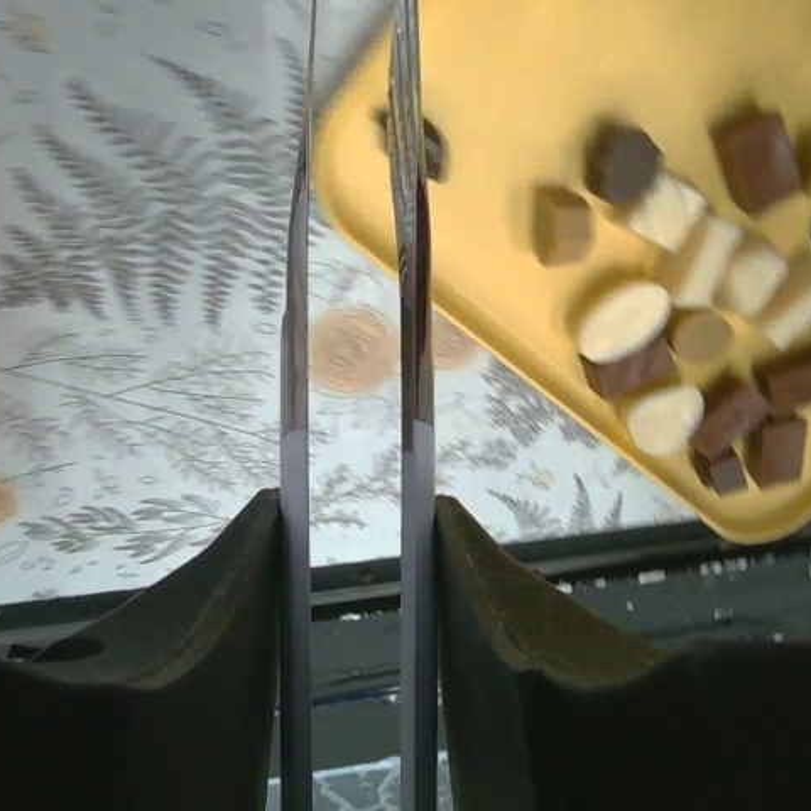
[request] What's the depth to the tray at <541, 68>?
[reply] 10.1 in
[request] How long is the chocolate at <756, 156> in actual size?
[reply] 1.4 in
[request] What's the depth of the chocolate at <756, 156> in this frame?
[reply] 10.5 in
